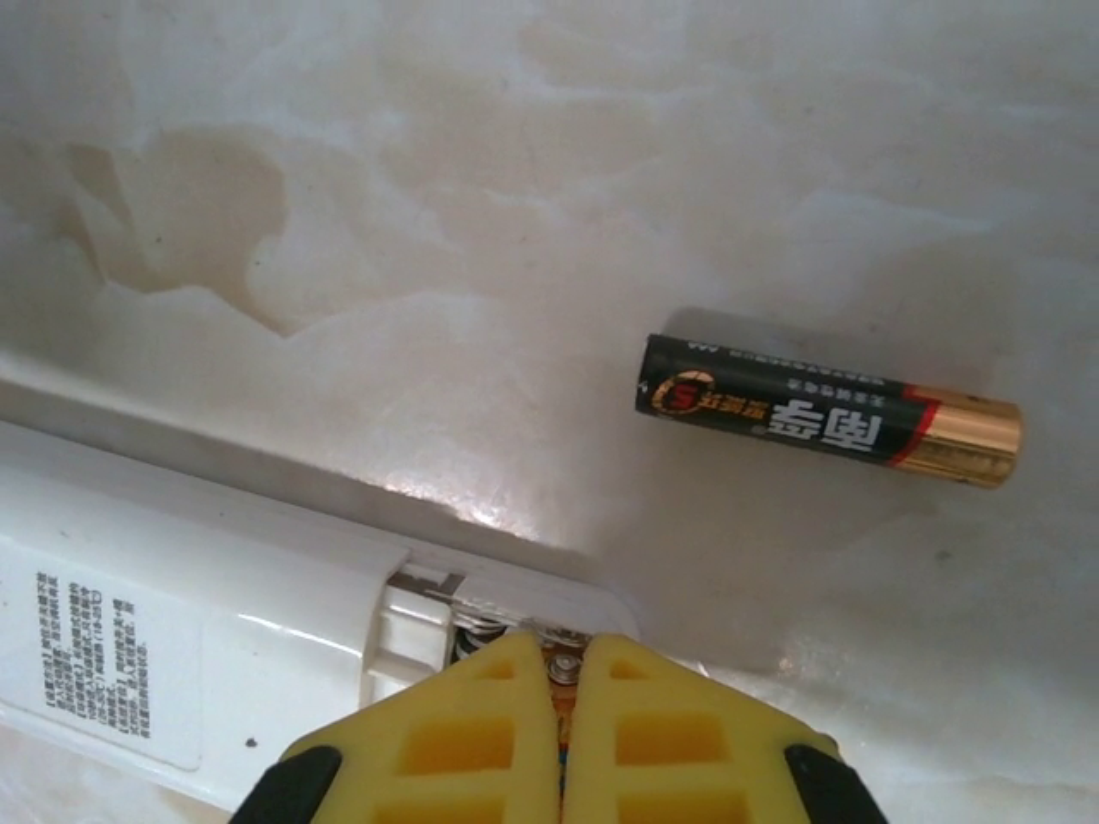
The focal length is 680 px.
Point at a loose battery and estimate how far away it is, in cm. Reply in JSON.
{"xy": [833, 409], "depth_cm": 7.6}
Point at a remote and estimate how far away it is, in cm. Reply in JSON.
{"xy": [172, 627], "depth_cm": 10.0}
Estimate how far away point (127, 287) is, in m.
0.108
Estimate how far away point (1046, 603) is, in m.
0.085
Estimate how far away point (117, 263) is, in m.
0.108
